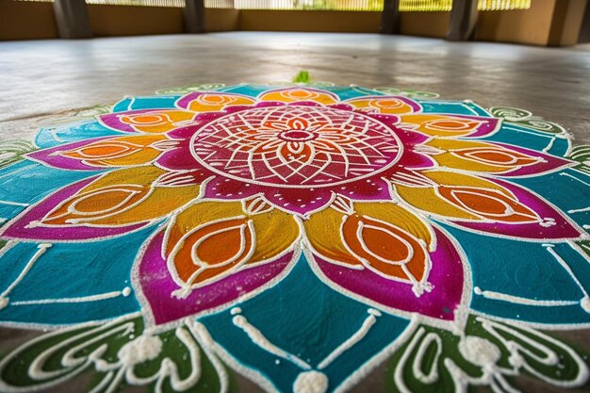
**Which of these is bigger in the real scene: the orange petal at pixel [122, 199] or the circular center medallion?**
the circular center medallion

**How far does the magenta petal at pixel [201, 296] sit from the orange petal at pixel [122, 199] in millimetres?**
394 mm

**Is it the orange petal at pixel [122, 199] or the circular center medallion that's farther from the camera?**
the circular center medallion

